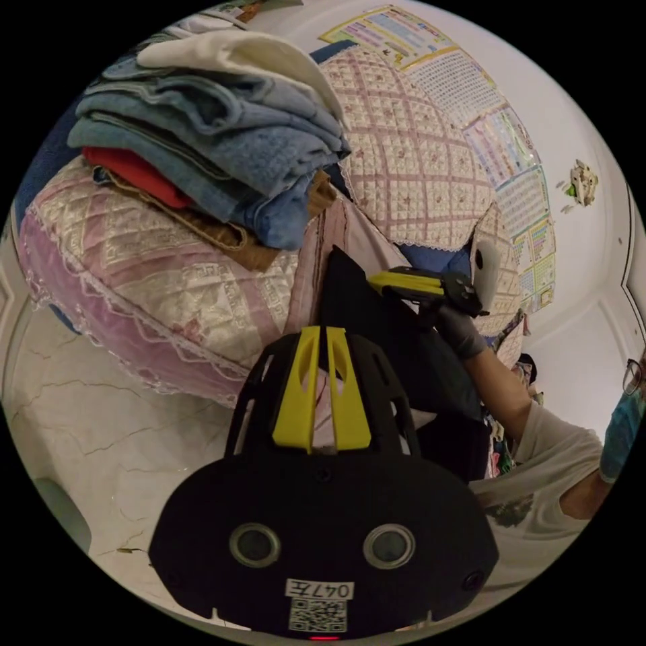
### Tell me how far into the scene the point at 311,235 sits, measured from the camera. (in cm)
43.5cm

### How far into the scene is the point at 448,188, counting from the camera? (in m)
0.755m

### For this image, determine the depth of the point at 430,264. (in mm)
1086mm

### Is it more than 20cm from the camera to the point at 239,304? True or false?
true

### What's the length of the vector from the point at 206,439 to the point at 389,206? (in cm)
144.0cm

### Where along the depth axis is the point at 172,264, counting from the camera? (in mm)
202mm

